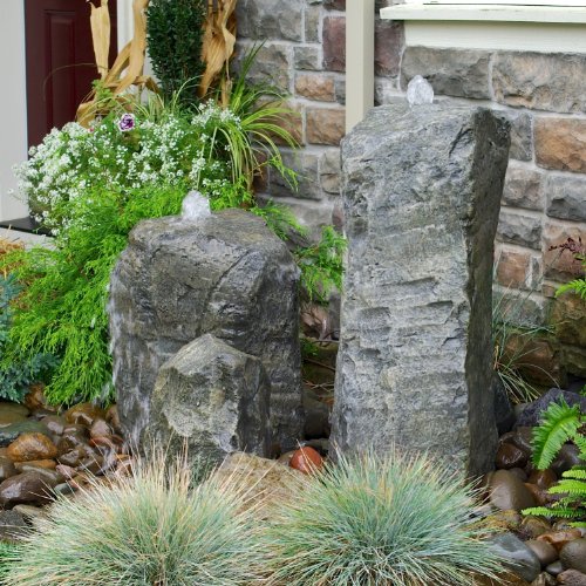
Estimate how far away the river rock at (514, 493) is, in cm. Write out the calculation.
Endpoints: (488, 495), (533, 495)
Physical span ≈ 16.6 cm
Apparent span = 533 - 488 = 45 px
Focal length ≈ 1280 px
Depth = focal length * physical span / apparent span = 1280 * 16.6 / 45 = 472.2 cm
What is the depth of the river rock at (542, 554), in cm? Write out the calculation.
Endpoints: (531, 539), (548, 564)
Physical span ≈ 10.5 cm
Apparent span = sqrt((548 - 531)^2 + (564 - 539)^2) = 30 px
Depth = focal length * physical span / apparent span = 1280 * 10.5 / 30 = 448.0 cm
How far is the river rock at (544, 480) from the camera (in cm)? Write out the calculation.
Endpoints: (528, 479), (557, 479)
Physical span ≈ 11.4 cm
Apparent span = 557 - 528 = 29 px
Depth = focal length * physical span / apparent span = 1280 * 11.4 / 29 = 503.2 cm
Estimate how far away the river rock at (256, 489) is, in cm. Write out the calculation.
Endpoints: (226, 456), (292, 500)
Physical span ≈ 27.1 cm
Apparent span = sqrt((292 - 226)^2 + (500 - 456)^2) = 79 px
Depth = focal length * physical span / apparent span = 1280 * 27.1 / 79 = 439.1 cm
